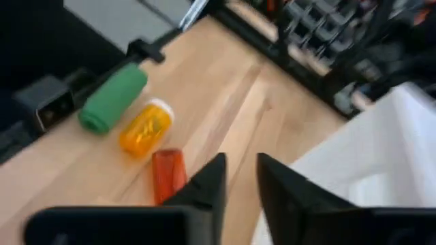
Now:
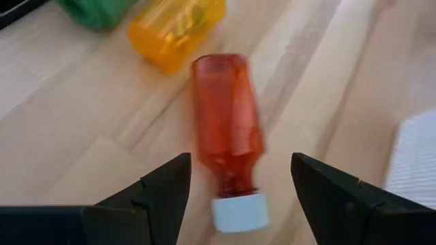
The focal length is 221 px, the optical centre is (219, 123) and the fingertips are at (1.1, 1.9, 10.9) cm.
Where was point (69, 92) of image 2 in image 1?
[80, 171]
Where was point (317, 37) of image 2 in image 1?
[225, 130]
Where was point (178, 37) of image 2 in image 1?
[144, 137]
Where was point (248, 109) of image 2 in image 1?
[181, 180]
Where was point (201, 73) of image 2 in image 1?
[157, 161]
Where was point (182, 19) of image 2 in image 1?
[147, 129]
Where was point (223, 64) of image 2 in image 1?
[168, 157]
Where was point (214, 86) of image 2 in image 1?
[163, 169]
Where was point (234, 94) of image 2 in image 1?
[174, 173]
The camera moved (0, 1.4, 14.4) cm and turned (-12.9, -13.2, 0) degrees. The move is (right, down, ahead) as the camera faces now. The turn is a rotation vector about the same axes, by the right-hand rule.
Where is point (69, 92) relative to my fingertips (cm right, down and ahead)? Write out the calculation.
Same point in image 1: (80, 171)
Lens distortion: small
Without the rotation = (80, 171) rotated by (12.9, 13.2, 0) degrees = (145, 118)
Shift in x = 145 - 69 = 76 px
Pixels from centre = 145 - 219 = -74 px
Depth = (focal length × move right - pixels from centre × move ahead) / shift = (221 × 0 - (-74) × 14.4) / 76 = (0 - (-1065.6)) / 76 = 1065.6 / 76 = 14.0 cm
Right of the camera = (x - centre x) × depth / focal length = (69 - 219) × 14.0 / 221 = -9.5 cm
Down from the camera = (y - centre y) × depth / focal length = (92 - 123) × 14.0 / 221 = -2.0 cm
Offset = (right, down, depth) - fingertips = (-9.5, -2.0, 14.0) - (1.1, 1.9, 10.9) = (-10.6, -3.9, 3.1) cm
Would the fingertips close on that exact spot? no
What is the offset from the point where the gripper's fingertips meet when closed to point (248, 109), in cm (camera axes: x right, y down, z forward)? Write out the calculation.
Same point in image 1: (181, 180)
Lens distortion: small
Without the rotation = (181, 180) rotated by (12.9, 13.2, 0) degrees = (233, 128)
Shift in y = 128 - 109 = 19 px
Pixels from centre = 128 - 123 = 5 px
Depth = (focal length × move down - pixels from centre × move ahead) / shift = (221 × 1.4 - 5 × 14.4) / 19 = (309.4 - 72) / 19 = 237.4 / 19 = 12.5 cm
Right of the camera = (x - centre x) × depth / focal length = (248 - 219) × 12.5 / 221 = 1.6 cm
Down from the camera = (y - centre y) × depth / focal length = (109 - 123) × 12.5 / 221 = -0.8 cm
Offset = (right, down, depth) - fingertips = (1.6, -0.8, 12.5) - (1.1, 1.9, 10.9) = (0.5, -2.7, 1.6) cm
Would the fingertips close on that exact spot? no
